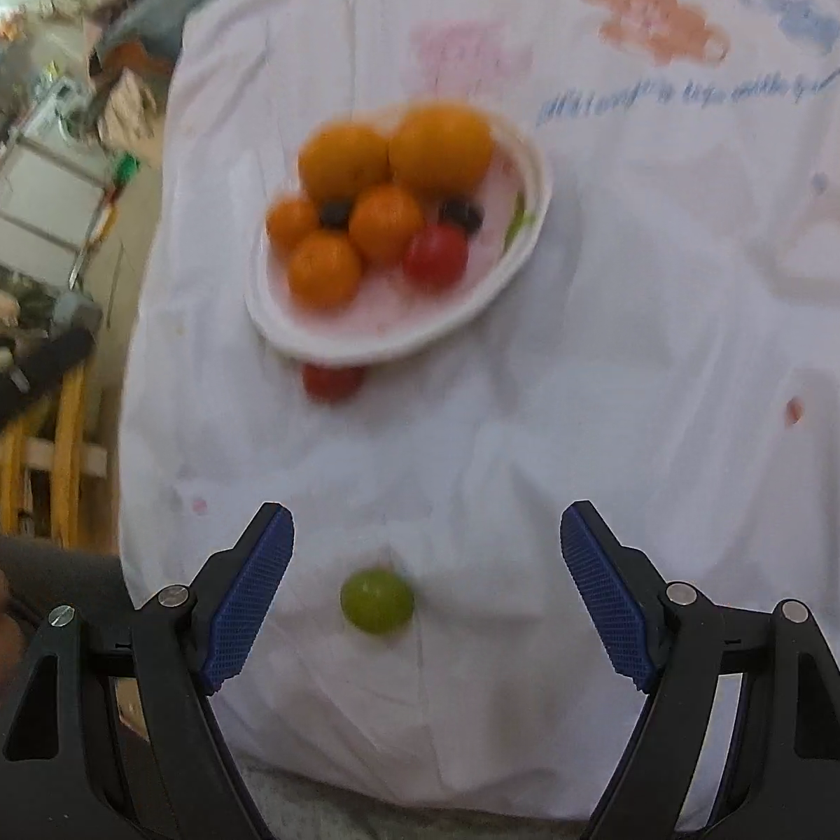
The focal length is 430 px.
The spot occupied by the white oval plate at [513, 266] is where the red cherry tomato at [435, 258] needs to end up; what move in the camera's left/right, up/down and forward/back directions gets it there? 35mm to the right; 10mm down; 21mm back
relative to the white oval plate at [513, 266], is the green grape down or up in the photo Down
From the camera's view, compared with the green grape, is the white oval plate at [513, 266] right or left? Right
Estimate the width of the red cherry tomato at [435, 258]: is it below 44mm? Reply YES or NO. YES
